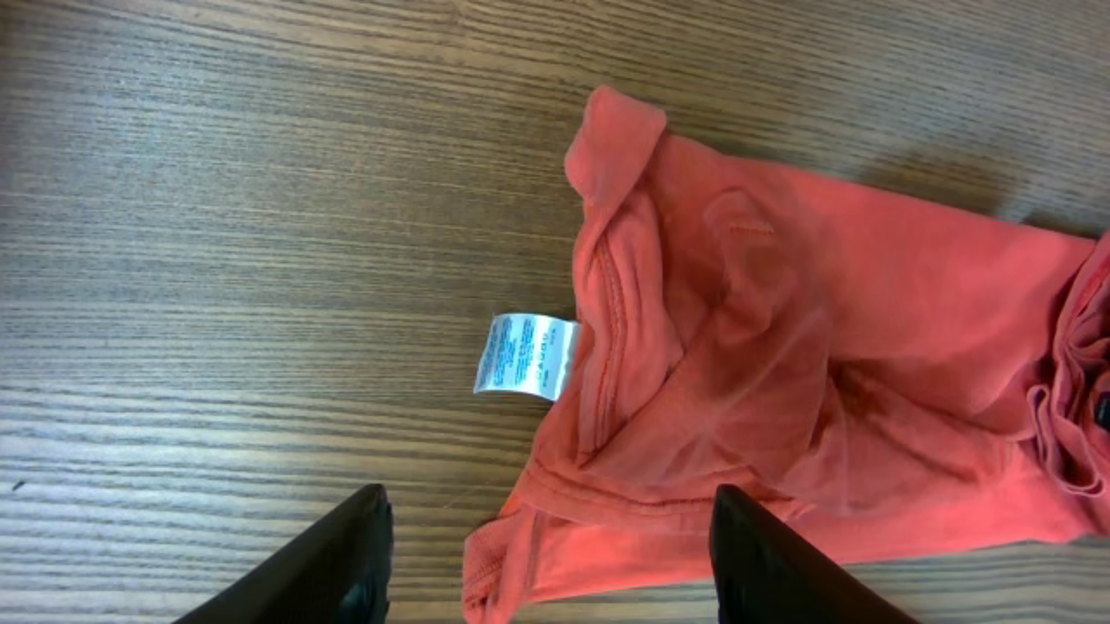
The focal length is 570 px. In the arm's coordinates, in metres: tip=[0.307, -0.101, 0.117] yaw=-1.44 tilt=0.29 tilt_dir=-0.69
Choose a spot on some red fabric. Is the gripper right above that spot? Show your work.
Red fabric: at (822, 364)
Spot straight below the gripper: (481, 316)
Offset right in the picture ≈ 0.132 m
Offset up in the picture ≈ -0.018 m
Picture right, in the arm's axes = (cos(yaw), sin(yaw)) = (cos(-1.44), sin(-1.44)) = (0.130, -0.991)
Picture up, in the arm's axes = (-sin(yaw), cos(yaw)) = (0.991, 0.130)
Move = offset right × picture right + offset up × picture up = 0.132 × (0.130, -0.991) + (-0.018) × (0.991, 0.130) = (-0.001, -0.133) m
Goal = tip + move = (0.307, -0.101) + (-0.001, -0.133) = (0.306, -0.234) m
Distance to move = √((-0.001)² + (-0.133)²) = 0.133 m
Lined up (within 0.02 m)? 0.133 ≥ 0.02, so no
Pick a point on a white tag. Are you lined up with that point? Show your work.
White tag: at (533, 338)
Spot straight below the gripper: (481, 316)
Offset right in the picture ≈ 0.019 m
Offset up in the picture ≈ -0.010 m
Picture right, in the arm's axes = (cos(yaw), sin(yaw)) = (cos(-1.44), sin(-1.44)) = (0.130, -0.991)
Picture up, in the arm's axes = (-sin(yaw), cos(yaw)) = (0.991, 0.130)
Move = offset right × picture right + offset up × picture up = 0.019 × (0.130, -0.991) + (-0.010) × (0.991, 0.130) = (-0.007, -0.020) m
Goal = tip + move = (0.307, -0.101) + (-0.007, -0.020) = (0.300, -0.121) m
Distance to move = √((-0.007)² + (-0.020)²) = 0.021 m
Lined up (within 0.02 m)? 0.021 ≥ 0.02, so no
